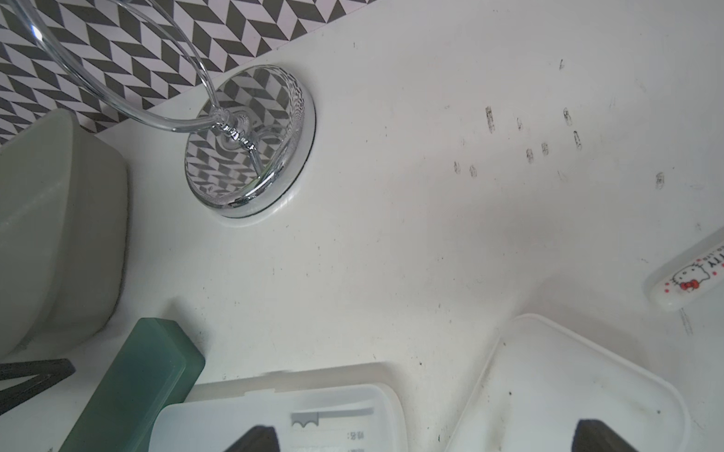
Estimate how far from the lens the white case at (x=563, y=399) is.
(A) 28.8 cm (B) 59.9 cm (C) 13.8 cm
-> C
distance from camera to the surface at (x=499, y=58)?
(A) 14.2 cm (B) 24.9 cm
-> B
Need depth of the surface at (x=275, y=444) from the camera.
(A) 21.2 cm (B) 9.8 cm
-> B
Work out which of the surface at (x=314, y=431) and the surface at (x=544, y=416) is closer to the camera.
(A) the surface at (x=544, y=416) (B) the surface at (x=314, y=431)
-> A
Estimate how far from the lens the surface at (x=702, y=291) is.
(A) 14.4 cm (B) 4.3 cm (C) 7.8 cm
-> A
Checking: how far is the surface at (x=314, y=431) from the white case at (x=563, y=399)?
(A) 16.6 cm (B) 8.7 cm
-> A
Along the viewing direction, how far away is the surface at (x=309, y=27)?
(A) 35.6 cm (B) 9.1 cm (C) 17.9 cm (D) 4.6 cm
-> A
